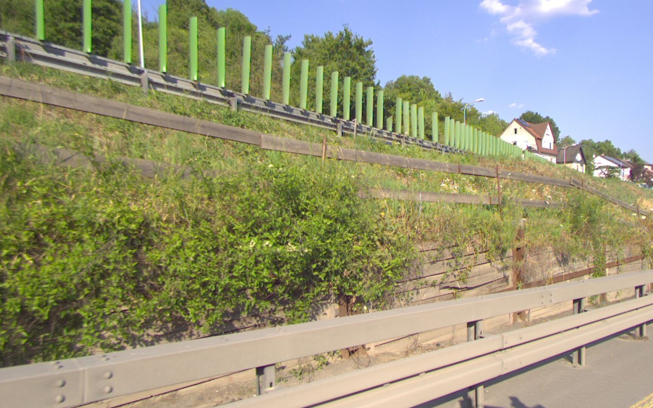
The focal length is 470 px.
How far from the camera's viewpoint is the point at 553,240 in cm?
825

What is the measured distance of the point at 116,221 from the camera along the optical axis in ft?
11.8

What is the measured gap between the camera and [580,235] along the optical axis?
8.45m

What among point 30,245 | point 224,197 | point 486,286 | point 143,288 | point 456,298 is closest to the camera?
point 30,245

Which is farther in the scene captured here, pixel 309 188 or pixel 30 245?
pixel 309 188

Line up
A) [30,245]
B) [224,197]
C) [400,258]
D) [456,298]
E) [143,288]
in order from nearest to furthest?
1. [30,245]
2. [143,288]
3. [224,197]
4. [400,258]
5. [456,298]

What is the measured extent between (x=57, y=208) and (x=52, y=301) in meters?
0.69

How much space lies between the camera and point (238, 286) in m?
4.03

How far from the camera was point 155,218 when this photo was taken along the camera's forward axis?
12.9ft

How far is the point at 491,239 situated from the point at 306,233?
156 inches

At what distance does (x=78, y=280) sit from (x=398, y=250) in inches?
130

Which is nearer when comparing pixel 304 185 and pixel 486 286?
pixel 304 185

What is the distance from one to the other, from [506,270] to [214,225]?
495 centimetres

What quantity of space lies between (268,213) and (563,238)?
6389 mm

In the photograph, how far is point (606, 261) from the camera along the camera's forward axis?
29.6 feet

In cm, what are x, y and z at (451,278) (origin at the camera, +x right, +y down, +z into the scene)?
(173, 99, 639)

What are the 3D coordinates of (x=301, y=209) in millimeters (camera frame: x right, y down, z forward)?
(-236, 55, 4686)

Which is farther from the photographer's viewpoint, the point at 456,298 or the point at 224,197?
the point at 456,298

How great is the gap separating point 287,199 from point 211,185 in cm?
82

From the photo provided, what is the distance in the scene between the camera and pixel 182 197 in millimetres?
3997

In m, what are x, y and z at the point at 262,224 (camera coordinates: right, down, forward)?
(-0.57, 0.18, 4.27)

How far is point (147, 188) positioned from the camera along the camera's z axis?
379 cm

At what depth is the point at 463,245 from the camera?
6587 millimetres
